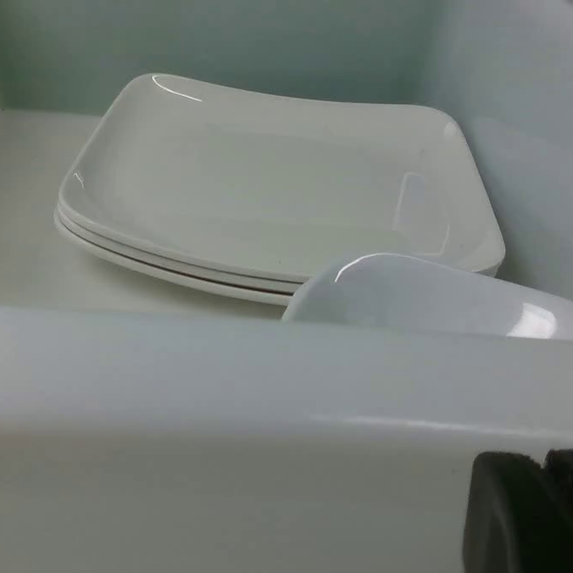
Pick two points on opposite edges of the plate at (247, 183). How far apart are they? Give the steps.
Physical size ≈ 22.9 cm
Edges: (77, 159), (491, 211)
Size in pixels = √((491 - 77)² + (211 - 159)²) = 417 px
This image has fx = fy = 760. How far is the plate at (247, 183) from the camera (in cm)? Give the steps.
Depth = focal length × physical size / size in pixels = 760 × 22.9 / 417 = 41.7 cm
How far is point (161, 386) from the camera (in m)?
0.131
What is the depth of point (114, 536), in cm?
14.2
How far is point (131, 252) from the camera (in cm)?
38.1
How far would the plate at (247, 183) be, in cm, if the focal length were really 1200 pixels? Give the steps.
Depth = focal length × physical size / size in pixels = 1200 × 22.9 / 417 = 65.9 cm
